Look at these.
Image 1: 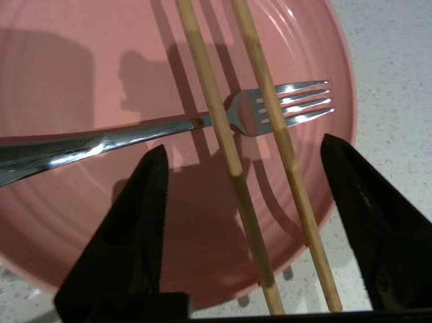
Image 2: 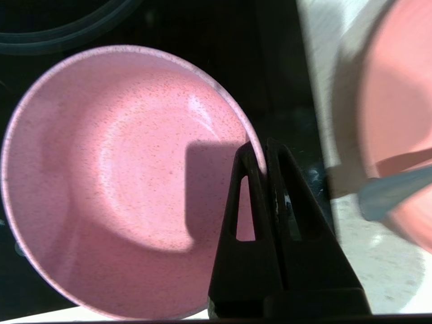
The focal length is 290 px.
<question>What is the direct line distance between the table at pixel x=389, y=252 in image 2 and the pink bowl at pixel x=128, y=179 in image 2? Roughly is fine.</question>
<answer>7 in</answer>
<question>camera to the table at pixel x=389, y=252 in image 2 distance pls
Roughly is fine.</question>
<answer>8 in</answer>
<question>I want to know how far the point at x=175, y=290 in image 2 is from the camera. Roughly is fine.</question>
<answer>6 in</answer>
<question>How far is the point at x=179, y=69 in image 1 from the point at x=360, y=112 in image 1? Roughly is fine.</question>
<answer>6 in</answer>
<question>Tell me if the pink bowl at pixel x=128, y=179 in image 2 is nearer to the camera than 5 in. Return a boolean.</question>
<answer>False</answer>
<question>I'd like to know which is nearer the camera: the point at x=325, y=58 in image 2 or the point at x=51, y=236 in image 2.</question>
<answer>The point at x=51, y=236 in image 2</answer>
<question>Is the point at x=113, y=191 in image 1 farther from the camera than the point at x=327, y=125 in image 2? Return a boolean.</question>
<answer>False</answer>
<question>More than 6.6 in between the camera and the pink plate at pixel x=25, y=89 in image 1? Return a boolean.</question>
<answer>False</answer>
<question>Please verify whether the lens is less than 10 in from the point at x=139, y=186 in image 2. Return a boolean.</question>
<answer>True</answer>
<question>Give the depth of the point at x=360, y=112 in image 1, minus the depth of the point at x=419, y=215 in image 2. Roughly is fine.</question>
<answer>2 in</answer>
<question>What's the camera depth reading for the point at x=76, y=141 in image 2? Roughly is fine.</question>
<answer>7 in</answer>
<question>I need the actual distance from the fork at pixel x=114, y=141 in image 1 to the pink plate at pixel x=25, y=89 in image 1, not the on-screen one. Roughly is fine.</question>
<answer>2 in</answer>
